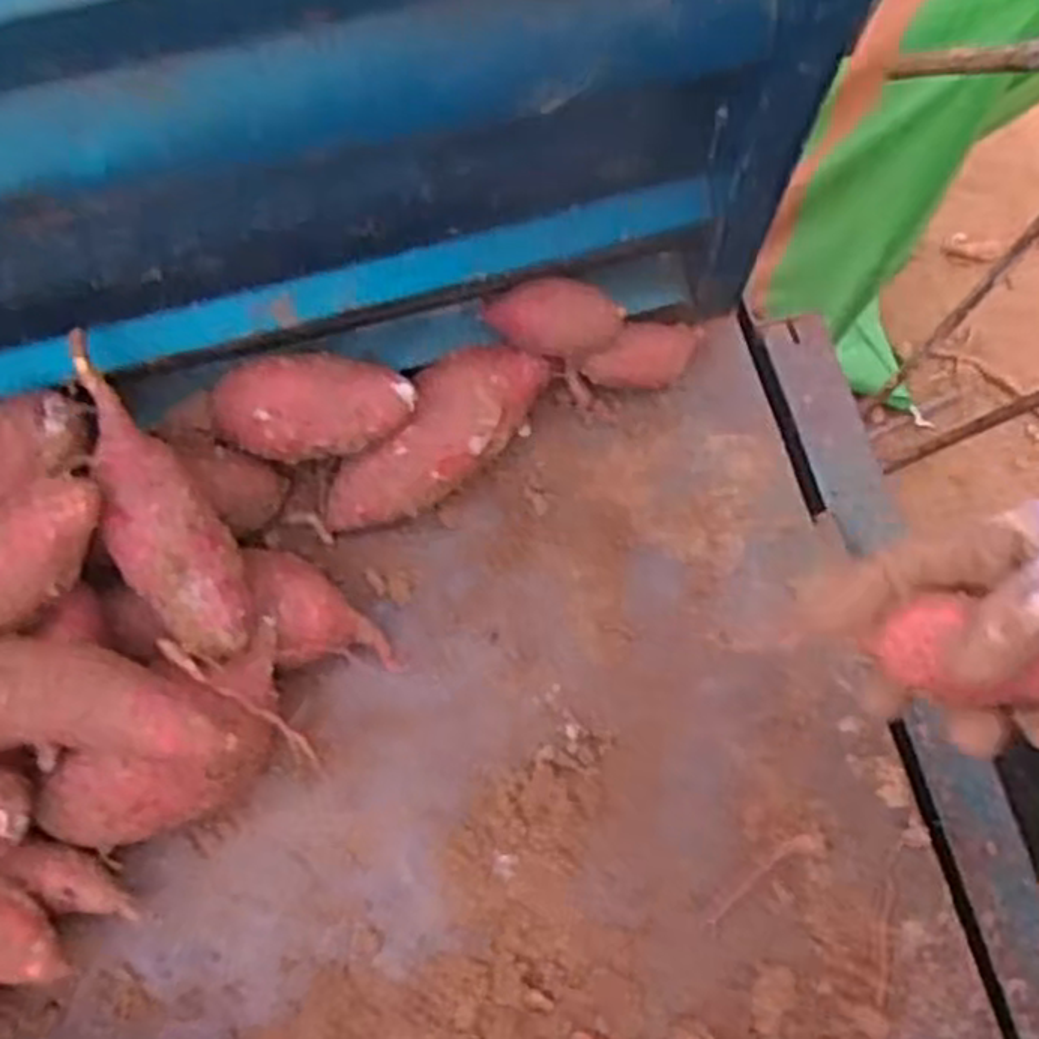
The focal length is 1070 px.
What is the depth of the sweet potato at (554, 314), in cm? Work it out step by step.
Endpoints: (491, 301), (617, 334)
True size ≈ 6.4 cm
Size in the image = √((617 - 491)² + (334 - 301)²) = 130 px
Distance = focal length · true size / size in the image = 1070 · 6.4 / 130 = 52.7 cm
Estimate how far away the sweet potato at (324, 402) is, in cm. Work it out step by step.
Endpoints: (212, 413), (415, 403)
True size ≈ 9.6 cm
Size in the image = √((415 - 212)² + (413 - 403)²) = 203 px
Distance = focal length · true size / size in the image = 1070 · 9.6 / 203 = 50.6 cm
